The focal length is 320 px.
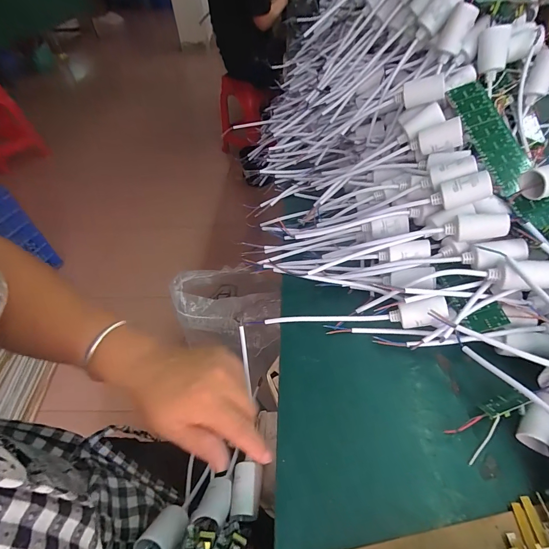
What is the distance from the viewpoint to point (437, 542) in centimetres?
21.0

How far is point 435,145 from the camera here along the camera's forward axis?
359 millimetres

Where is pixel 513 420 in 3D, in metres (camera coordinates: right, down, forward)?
(0.205, 0.126, 0.258)

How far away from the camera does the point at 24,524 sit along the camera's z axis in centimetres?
15.5

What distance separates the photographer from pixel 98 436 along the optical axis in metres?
0.34

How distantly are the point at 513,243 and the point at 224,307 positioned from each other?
384 millimetres

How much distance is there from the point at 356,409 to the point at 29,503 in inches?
9.20

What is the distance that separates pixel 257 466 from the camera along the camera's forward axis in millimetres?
295

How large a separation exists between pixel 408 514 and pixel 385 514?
0.02m

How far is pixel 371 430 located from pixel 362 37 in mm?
539

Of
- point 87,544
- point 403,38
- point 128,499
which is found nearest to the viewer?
point 87,544

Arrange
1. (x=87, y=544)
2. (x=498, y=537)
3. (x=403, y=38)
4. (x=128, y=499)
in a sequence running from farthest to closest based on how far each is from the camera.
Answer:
(x=403, y=38) → (x=128, y=499) → (x=498, y=537) → (x=87, y=544)

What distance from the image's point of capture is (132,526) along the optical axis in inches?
11.08

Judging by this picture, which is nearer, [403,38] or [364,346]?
[364,346]

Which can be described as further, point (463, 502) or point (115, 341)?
point (115, 341)

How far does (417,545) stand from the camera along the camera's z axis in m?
0.21

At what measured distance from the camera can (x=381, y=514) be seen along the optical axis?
0.737 feet

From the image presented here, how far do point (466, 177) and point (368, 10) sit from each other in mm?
332

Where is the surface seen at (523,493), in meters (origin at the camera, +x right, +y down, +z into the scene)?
(0.190, 0.168, 0.226)

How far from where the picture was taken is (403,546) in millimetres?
210

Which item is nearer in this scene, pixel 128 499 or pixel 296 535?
pixel 296 535

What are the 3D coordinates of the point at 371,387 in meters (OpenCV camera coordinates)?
(0.093, 0.109, 0.295)

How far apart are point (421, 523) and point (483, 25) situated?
0.51 meters
